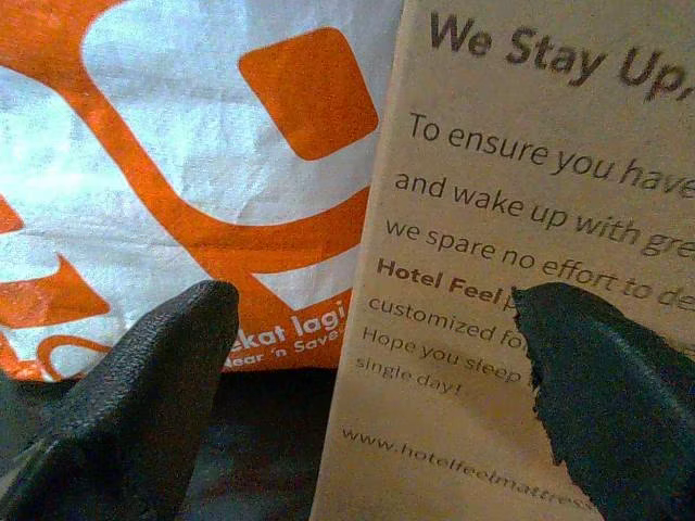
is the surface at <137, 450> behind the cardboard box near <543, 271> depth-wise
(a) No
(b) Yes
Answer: a
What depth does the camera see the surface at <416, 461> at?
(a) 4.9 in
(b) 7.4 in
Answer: b
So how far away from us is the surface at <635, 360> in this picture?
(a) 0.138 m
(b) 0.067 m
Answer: b
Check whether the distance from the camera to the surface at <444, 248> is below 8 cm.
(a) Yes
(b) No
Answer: b
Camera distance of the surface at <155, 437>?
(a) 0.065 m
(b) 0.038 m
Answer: a
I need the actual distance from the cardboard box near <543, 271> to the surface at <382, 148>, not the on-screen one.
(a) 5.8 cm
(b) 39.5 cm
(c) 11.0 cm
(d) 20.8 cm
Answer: a
